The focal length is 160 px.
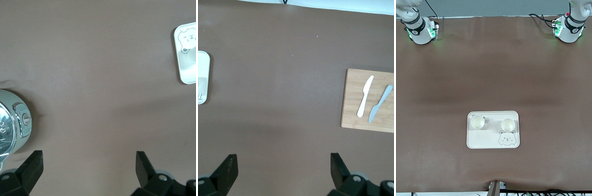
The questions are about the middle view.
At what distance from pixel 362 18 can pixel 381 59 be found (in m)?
0.18

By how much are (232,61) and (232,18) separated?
6.88 inches

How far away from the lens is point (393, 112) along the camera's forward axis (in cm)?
63.3

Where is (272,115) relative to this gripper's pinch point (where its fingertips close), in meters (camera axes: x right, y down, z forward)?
(-0.085, 0.011, 0.491)

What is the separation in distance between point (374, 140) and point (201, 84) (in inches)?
29.73

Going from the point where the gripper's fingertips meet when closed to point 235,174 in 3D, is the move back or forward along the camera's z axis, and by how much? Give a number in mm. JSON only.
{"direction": "back", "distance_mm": 21}

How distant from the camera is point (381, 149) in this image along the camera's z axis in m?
0.65

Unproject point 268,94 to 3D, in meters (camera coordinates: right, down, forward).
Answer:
(-0.114, -0.016, 0.652)

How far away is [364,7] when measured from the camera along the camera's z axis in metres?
0.63

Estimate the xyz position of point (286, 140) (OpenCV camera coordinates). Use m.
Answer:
(-0.040, 0.178, 0.657)

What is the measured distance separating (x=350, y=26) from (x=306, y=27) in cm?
17.7

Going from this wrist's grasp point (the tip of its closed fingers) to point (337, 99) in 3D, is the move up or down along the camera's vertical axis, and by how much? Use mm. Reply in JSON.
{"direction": "up", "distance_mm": 55}

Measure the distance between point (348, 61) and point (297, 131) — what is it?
35.7cm

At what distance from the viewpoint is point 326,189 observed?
0.66m

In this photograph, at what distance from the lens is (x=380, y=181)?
65.5cm

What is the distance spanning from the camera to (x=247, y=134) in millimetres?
658

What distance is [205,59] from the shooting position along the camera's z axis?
2.121ft

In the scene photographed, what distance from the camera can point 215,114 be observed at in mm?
657

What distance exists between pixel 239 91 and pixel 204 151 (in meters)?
0.30

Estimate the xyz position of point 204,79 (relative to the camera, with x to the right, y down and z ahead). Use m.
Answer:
(-0.382, -0.077, 0.650)

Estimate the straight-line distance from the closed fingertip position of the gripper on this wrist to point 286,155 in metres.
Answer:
0.53

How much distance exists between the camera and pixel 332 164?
0.463ft
